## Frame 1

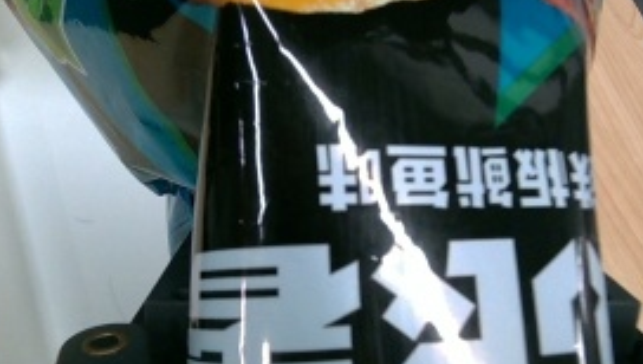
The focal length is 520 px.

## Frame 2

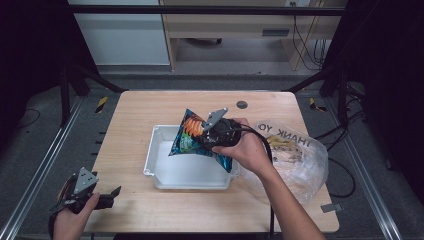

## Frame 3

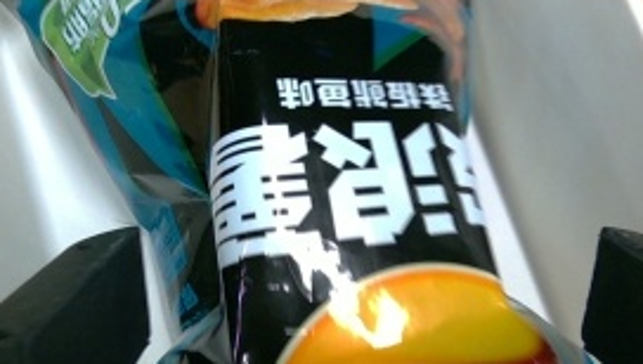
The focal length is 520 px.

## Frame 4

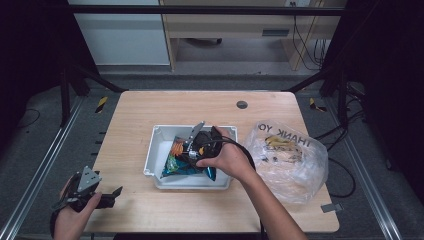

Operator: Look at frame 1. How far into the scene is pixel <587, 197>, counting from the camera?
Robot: 69 millimeters
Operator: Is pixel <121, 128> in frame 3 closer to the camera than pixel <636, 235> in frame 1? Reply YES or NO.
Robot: YES
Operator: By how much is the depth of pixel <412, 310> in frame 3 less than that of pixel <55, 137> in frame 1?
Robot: 170 millimeters
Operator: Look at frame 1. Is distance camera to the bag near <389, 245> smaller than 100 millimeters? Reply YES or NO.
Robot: YES
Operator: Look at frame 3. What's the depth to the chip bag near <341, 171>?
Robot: 88 millimeters
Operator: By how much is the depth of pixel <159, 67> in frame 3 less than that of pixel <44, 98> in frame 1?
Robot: 143 millimeters
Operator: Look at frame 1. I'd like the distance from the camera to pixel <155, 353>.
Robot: 73 millimeters
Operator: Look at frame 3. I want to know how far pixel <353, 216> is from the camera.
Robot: 84 millimeters
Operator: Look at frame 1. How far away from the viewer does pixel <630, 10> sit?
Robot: 412 millimeters
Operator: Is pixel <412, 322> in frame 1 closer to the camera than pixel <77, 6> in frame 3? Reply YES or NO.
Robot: YES
